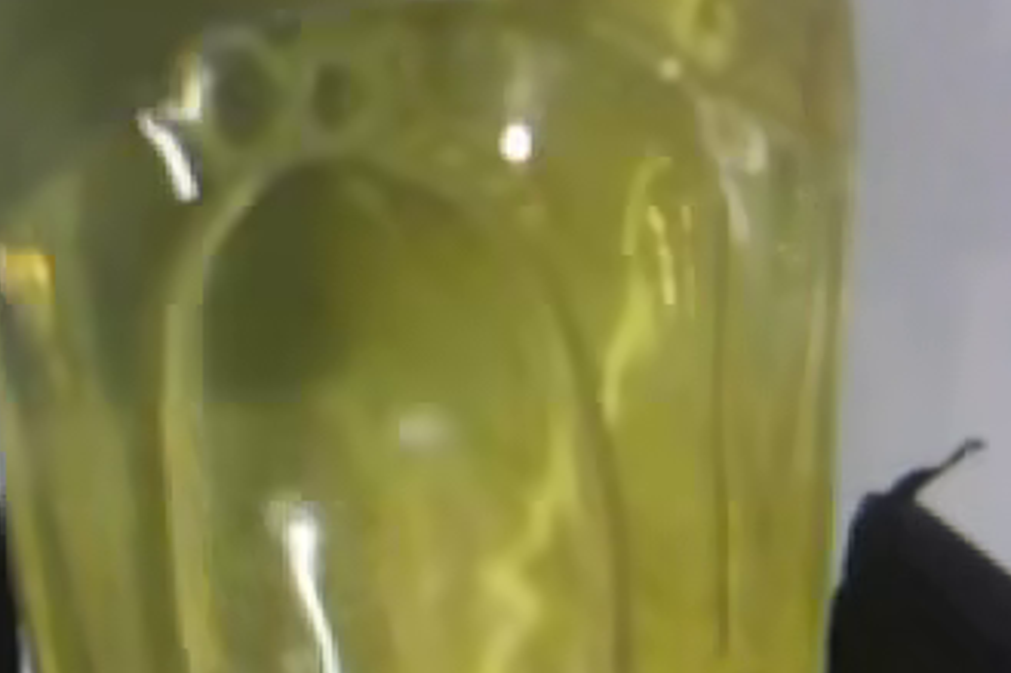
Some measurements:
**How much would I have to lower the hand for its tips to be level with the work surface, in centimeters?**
4.1 centimeters

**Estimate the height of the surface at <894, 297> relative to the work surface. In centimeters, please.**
0.0 centimeters

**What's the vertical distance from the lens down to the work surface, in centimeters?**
13.7 centimeters

